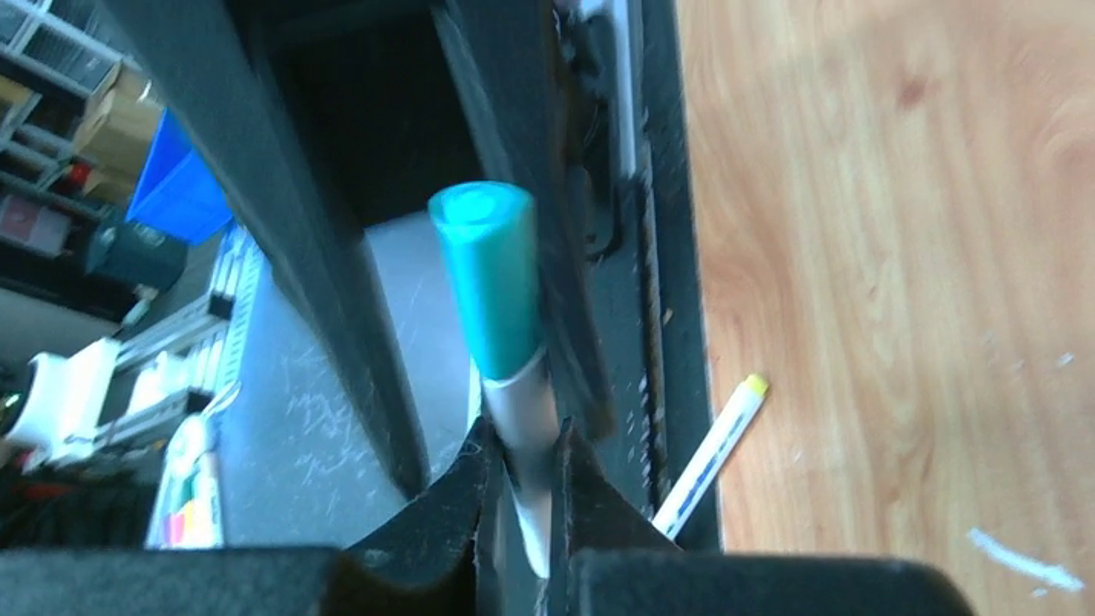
The overall length of the teal pen cap works out to 2.8 centimetres.
In reality, the teal pen cap is 1.2 centimetres wide.
The straight-line distance between the teal pen cap seen at column 483, row 210 and the blue bin seen at column 176, row 206 is 82.2 centimetres.
